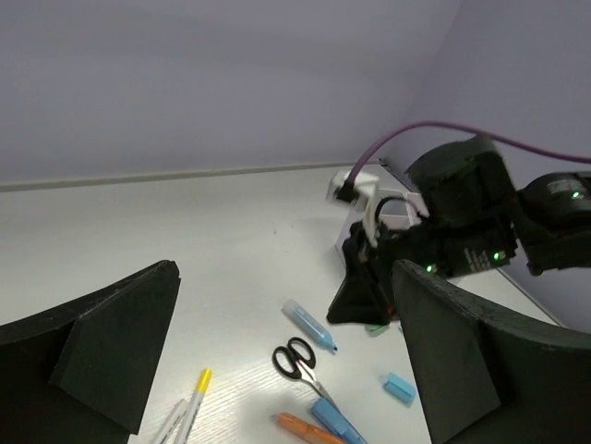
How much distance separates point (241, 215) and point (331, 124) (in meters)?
0.365

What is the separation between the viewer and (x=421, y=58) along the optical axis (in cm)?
90.5

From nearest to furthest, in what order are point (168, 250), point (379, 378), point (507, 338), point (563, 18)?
1. point (507, 338)
2. point (379, 378)
3. point (168, 250)
4. point (563, 18)

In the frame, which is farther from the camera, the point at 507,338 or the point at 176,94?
the point at 176,94

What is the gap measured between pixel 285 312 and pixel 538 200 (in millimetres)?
369

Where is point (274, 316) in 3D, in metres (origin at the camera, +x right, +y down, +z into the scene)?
(-0.035, 0.133, 0.540)

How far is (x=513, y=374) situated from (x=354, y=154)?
99.2 centimetres

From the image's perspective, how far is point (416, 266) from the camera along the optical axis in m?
0.132

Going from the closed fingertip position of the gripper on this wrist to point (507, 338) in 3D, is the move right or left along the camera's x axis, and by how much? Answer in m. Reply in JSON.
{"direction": "right", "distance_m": 0.047}

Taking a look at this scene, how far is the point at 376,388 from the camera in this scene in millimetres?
498

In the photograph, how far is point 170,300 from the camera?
142mm

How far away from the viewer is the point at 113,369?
0.327 feet

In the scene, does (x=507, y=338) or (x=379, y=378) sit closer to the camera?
(x=507, y=338)

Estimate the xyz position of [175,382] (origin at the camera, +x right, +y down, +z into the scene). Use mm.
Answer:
(-146, 184, 427)

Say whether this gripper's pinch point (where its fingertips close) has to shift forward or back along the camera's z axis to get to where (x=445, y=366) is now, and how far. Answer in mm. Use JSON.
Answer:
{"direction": "back", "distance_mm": 51}

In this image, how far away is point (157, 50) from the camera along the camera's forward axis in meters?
0.597

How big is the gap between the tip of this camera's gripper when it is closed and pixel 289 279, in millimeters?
461

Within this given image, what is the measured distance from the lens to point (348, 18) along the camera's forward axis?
73.2 cm

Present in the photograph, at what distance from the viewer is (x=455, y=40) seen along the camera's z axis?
2.851ft

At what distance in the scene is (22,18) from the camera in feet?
1.606

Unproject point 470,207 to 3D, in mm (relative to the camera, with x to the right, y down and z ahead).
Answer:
(139, -16, 290)

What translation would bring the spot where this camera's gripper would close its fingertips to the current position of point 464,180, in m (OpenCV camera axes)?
(0.136, -0.052, 0.132)

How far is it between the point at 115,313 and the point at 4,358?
0.124 ft

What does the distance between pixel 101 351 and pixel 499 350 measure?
0.095 metres

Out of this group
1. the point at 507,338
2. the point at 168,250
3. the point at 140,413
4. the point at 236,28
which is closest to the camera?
the point at 507,338

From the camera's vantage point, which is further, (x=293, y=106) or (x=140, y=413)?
(x=293, y=106)

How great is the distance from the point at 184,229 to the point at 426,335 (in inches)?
22.14
